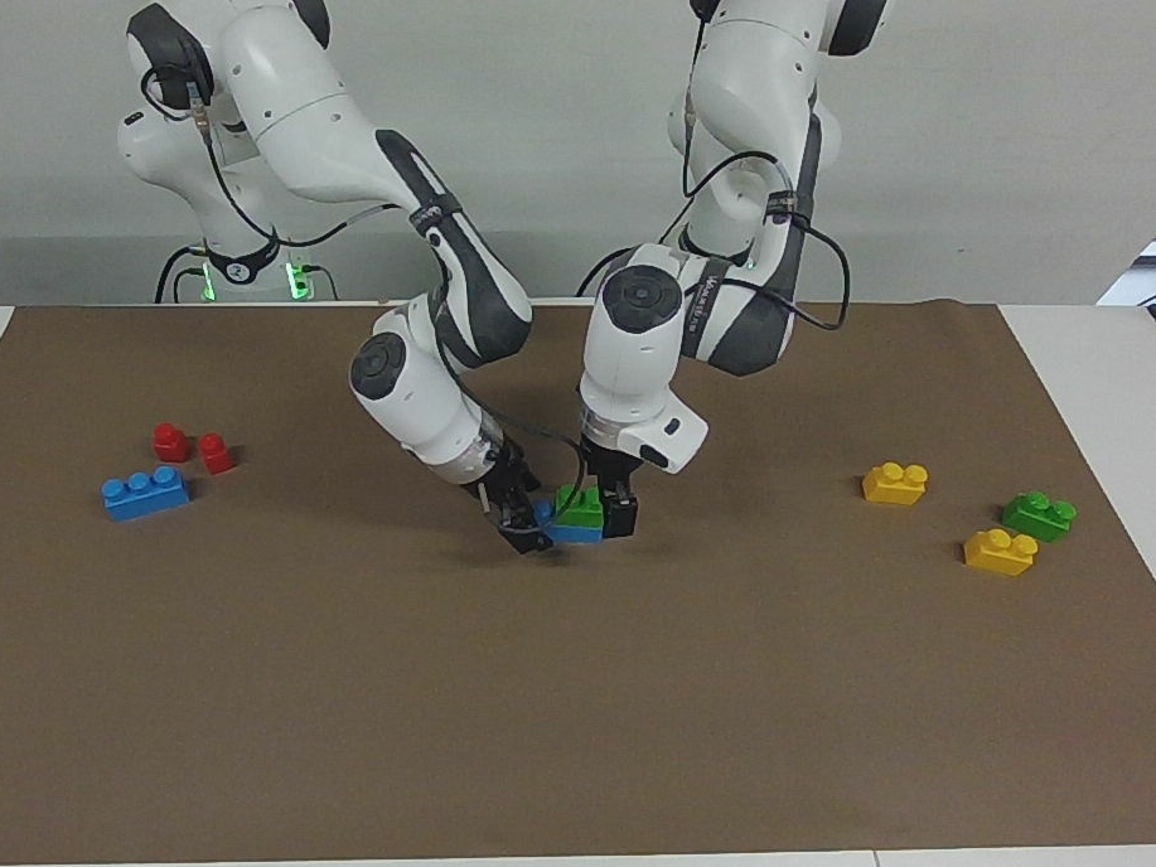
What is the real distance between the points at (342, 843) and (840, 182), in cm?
177.4
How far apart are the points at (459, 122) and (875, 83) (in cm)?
88.1
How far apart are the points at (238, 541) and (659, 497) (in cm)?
55.4
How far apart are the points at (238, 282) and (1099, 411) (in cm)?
135.4
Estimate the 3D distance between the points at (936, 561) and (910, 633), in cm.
12.0
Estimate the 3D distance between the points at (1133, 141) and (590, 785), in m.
1.977
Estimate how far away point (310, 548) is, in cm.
98.9
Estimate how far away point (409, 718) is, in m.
0.864
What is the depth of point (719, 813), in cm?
81.1
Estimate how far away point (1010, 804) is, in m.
0.822
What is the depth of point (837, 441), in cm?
109.6
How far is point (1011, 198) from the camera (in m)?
1.881
